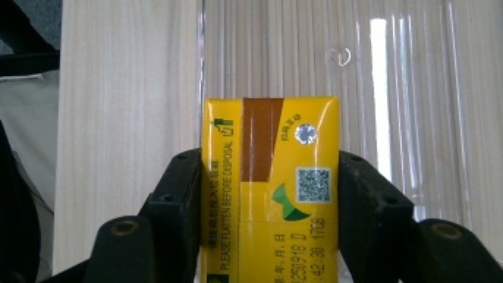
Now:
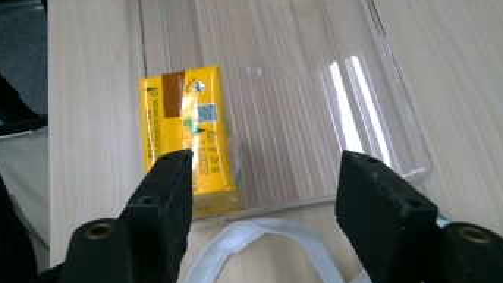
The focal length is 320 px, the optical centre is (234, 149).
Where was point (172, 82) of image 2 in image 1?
[260, 117]
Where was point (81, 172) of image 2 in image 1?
[96, 157]
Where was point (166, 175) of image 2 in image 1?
on the gripper
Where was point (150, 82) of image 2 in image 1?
[220, 109]
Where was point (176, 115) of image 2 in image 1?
[262, 178]
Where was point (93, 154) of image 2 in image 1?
[112, 137]
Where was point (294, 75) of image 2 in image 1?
[387, 71]
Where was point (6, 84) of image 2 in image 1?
[14, 7]
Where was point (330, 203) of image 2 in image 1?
hidden
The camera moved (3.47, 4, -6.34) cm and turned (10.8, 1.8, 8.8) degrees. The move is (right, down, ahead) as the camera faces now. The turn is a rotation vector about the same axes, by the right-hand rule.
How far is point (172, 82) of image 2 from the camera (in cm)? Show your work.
In image 1: (260, 117)
Lens distortion: small
Without the rotation = (260, 117) rotated by (-10.8, -1.8, -8.8) degrees = (249, 174)
Disparity in y = 174 - 82 = 92 px
Pixels from centre = 174 - 149 = 25 px
Depth = (focal length * move down - pixels from centre * move ahead) / disparity = (320 * 4 - 25 * (-6.34)) / 92 = (1280 - (-158.5)) / 92 = 1438.5 / 92 = 15.6 cm
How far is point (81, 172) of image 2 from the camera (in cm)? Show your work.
In image 1: (96, 157)
Lens distortion: small
Without the rotation = (96, 157) rotated by (-10.8, -1.8, -8.8) degrees = (87, 242)
Disparity in y = 242 - 172 = 70 px
Pixels from centre = 242 - 149 = 93 px
Depth = (focal length * move down - pixels from centre * move ahead) / disparity = (320 * 4 - 93 * (-6.34)) / 70 = (1280 - (-589.62)) / 70 = 1869.62 / 70 = 26.7 cm
